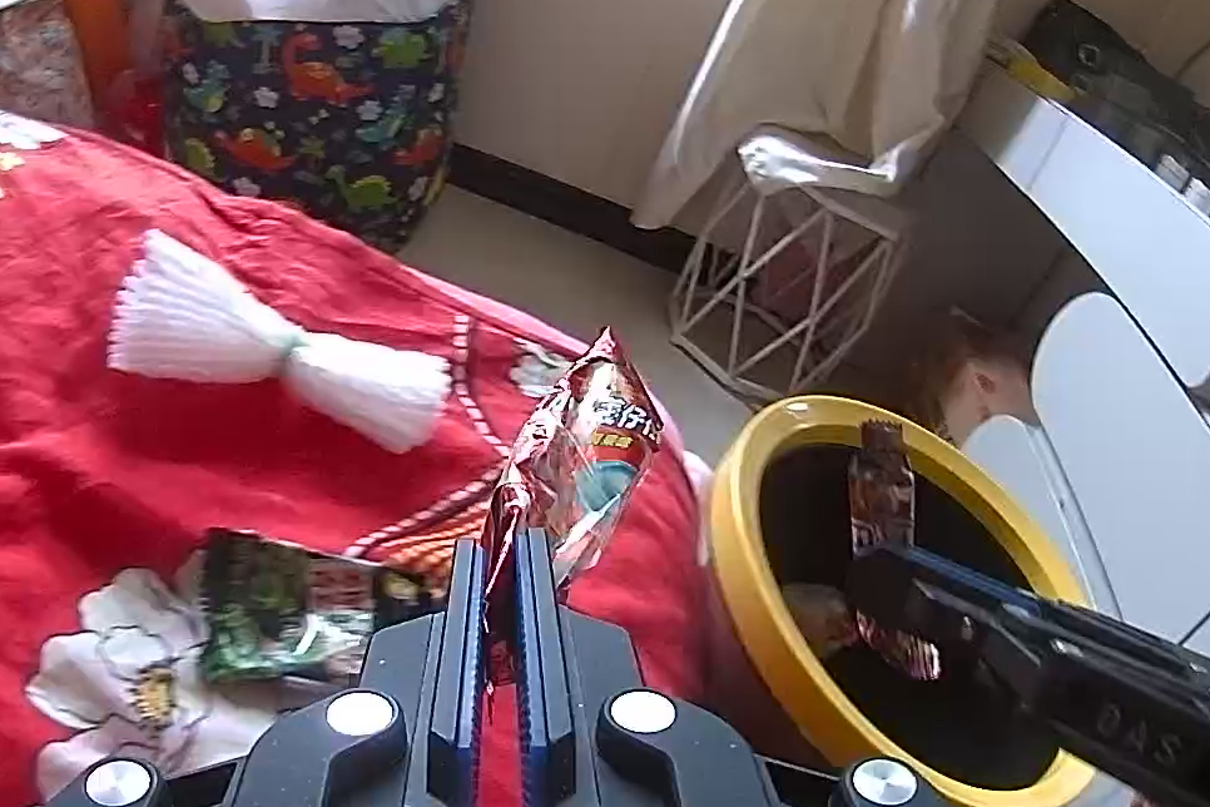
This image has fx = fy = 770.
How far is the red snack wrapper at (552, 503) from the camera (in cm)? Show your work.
True size ~ 2.3 cm
Endpoints: (501, 475), (609, 534)
Size in the image = sqrt((609 - 501)**2 + (534 - 475)**2) = 123 px
Depth = focal length * true size / size in the image = 770 * 2.3 / 123 = 14.4 cm
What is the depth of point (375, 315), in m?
0.373
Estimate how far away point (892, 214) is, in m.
1.136
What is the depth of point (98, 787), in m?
0.064
